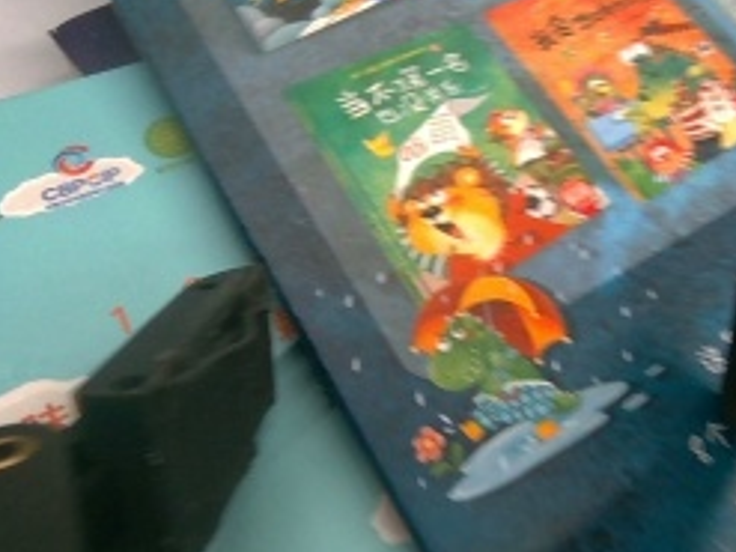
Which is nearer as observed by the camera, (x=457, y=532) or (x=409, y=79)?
(x=457, y=532)

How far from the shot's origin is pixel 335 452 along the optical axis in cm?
10.2

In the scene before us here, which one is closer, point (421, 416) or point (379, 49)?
point (421, 416)

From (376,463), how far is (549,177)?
0.195 feet

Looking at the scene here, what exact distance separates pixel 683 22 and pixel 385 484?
4.49 inches

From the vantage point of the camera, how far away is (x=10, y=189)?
12.1 centimetres

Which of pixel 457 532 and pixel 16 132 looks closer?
pixel 457 532

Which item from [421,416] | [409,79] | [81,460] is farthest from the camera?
[409,79]

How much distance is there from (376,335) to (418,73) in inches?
2.17

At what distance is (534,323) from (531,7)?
7.3 centimetres

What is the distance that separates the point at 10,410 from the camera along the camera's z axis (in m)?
0.102

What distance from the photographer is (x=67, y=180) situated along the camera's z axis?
0.401 ft

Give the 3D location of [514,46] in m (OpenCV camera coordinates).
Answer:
(0.030, -0.047, 0.130)

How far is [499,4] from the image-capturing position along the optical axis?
0.442 ft

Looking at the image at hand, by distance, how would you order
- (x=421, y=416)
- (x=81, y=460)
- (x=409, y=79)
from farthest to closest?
(x=409, y=79), (x=421, y=416), (x=81, y=460)

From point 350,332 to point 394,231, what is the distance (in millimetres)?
19

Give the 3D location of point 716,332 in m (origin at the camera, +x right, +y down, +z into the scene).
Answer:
(0.059, 0.010, 0.103)

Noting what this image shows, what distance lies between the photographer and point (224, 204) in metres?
0.122

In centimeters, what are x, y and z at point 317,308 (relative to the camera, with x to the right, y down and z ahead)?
(-0.7, 0.5, 9.9)

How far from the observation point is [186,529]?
6.7 cm

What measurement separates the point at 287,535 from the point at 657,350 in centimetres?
6.3

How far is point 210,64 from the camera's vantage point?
0.422 feet

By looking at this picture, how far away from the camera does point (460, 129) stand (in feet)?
0.398
